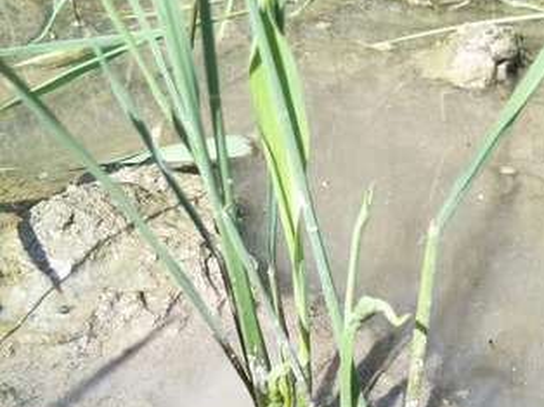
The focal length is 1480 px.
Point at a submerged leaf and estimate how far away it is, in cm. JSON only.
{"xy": [186, 155], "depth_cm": 87.2}
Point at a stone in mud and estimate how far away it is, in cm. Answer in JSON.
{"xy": [475, 58], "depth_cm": 98.6}
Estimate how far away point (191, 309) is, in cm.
77.7
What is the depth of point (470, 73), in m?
0.989
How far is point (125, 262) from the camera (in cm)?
78.9
